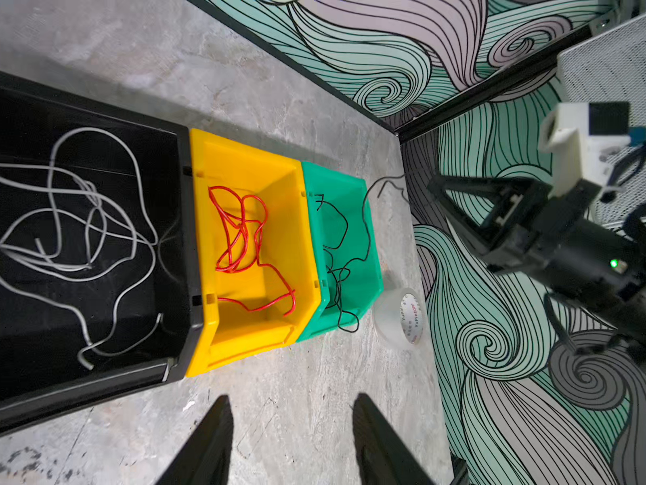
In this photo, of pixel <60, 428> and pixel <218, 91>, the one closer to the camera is pixel <60, 428>.
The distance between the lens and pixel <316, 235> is 28 cm.
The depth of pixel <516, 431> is 58 cm.
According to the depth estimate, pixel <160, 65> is 27 cm from the camera.
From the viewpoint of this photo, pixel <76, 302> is 18 cm away.
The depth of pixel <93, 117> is 16 cm.
